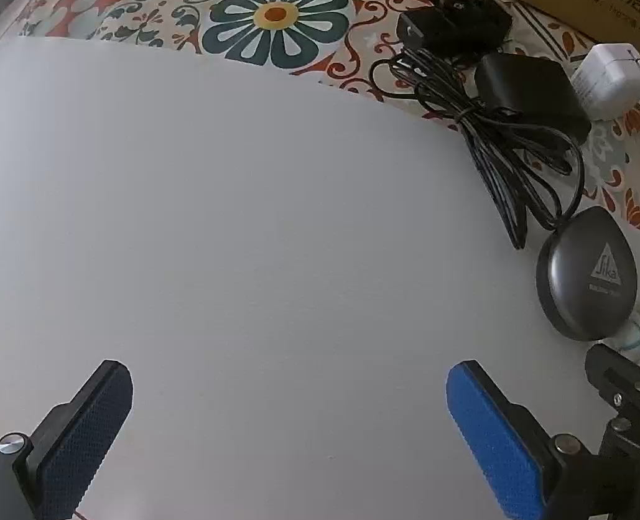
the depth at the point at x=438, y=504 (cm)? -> 13.6
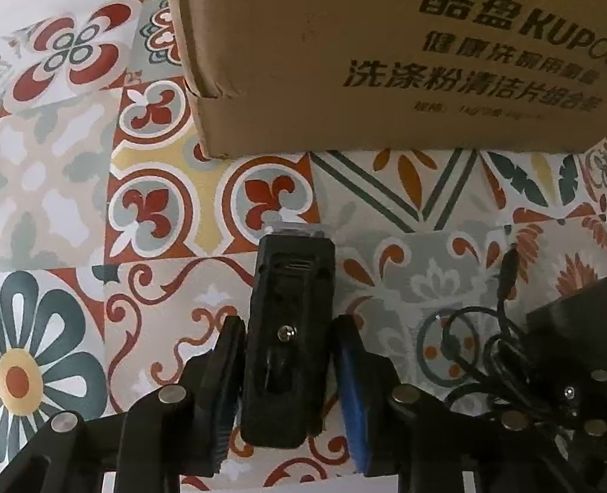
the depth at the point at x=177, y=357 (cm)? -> 12.8
